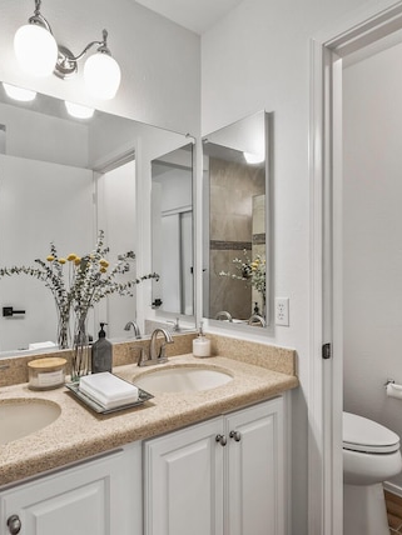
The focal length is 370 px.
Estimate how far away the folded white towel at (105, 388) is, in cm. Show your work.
Endpoints: (81, 377), (133, 403)
True size ≈ 17.9 cm
Size in pixels = √((133 − 81)² + (403 − 377)²) = 58 px
Depth = focal length × true size ÷ size in pixels = 370 × 17.9 ÷ 58 = 114.2 cm
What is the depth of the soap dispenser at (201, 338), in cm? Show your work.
Endpoints: (202, 320), (202, 358)
True size ≈ 18.2 cm
Size in pixels = 358 − 320 = 38 px
Depth = focal length × true size ÷ size in pixels = 370 × 18.2 ÷ 38 = 177.2 cm
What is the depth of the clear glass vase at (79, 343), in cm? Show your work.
Endpoints: (84, 313), (79, 380)
True size ≈ 26.5 cm
Size in pixels = √((84 − 79)² + (380 − 313)²) = 67 px
Depth = focal length × true size ÷ size in pixels = 370 × 26.5 ÷ 67 = 146.3 cm
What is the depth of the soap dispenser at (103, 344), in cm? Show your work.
Endpoints: (102, 322), (101, 372)
True size ≈ 19.5 cm
Size in pixels = √((102 − 101)² + (372 − 322)²) = 50 px
Depth = focal length × true size ÷ size in pixels = 370 × 19.5 ÷ 50 = 144.3 cm
